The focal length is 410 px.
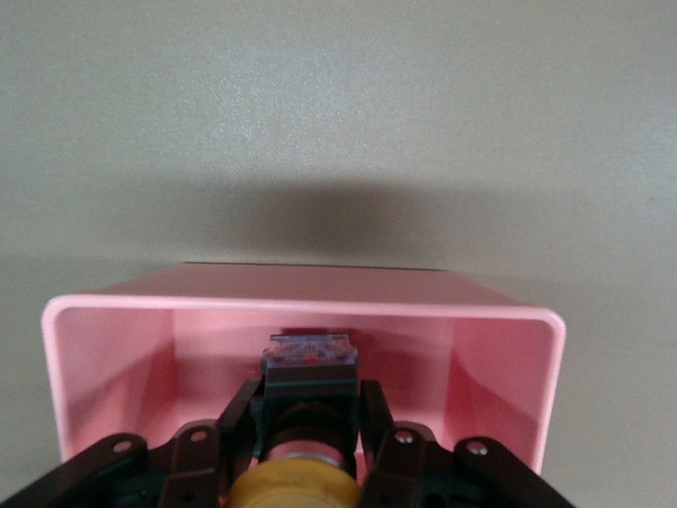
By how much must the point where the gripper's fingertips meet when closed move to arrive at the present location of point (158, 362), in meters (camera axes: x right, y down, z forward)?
(-0.066, -0.015, 0.008)

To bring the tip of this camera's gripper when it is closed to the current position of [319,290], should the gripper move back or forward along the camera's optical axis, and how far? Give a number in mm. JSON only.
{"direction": "back", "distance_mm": 31}

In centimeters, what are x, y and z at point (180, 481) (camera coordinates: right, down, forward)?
(-3.5, 4.9, 8.8)

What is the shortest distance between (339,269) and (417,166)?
0.184 feet

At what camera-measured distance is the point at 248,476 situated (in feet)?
0.32

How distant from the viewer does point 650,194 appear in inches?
7.28

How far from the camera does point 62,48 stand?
16.3cm

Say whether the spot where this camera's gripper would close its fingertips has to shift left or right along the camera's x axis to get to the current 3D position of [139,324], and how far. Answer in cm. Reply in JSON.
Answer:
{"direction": "left", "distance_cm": 6.5}

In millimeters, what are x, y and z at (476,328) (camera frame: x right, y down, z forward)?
(56, 30, 170)

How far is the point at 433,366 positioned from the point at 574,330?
7.1 cm

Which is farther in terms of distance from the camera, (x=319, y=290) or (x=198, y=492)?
(x=319, y=290)

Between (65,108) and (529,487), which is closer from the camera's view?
(529,487)

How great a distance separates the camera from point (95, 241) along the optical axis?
0.588 ft

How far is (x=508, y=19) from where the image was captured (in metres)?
0.17

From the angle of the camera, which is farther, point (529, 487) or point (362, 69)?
point (362, 69)

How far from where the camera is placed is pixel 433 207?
0.598ft

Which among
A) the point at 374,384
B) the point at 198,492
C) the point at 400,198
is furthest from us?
the point at 400,198

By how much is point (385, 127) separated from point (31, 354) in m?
0.19

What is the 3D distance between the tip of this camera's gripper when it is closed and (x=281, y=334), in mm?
31

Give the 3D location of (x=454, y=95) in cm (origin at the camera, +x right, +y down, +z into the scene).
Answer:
(4.8, -6.8, 17.3)

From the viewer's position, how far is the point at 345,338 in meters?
0.17

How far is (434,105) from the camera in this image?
17.3cm

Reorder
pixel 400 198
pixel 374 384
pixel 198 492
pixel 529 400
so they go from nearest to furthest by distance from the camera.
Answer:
1. pixel 198 492
2. pixel 529 400
3. pixel 374 384
4. pixel 400 198

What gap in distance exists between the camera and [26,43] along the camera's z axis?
162 mm

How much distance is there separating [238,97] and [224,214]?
4.9 cm

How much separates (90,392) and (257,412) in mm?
52

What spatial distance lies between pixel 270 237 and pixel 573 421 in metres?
0.18
